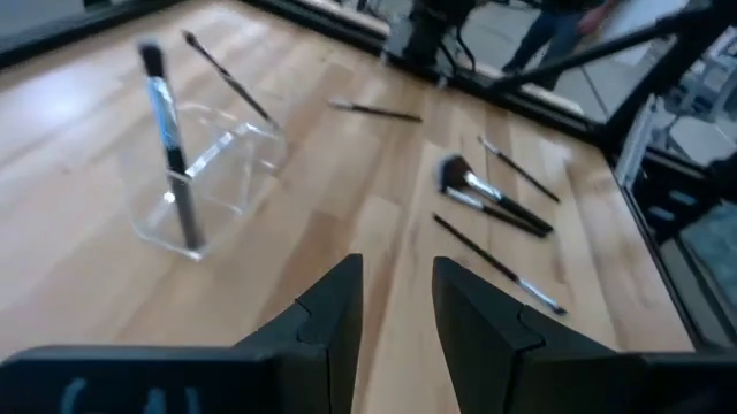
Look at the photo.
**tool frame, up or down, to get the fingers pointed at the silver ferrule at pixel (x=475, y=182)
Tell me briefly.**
Go down.

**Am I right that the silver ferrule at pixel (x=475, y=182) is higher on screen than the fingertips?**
Yep.

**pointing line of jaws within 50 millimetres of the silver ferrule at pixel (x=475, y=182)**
nope

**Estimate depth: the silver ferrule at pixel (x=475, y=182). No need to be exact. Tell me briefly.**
Around 441 millimetres.

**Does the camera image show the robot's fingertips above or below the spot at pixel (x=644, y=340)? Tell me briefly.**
The robot's fingertips appear above the spot at pixel (x=644, y=340) in the camera image.

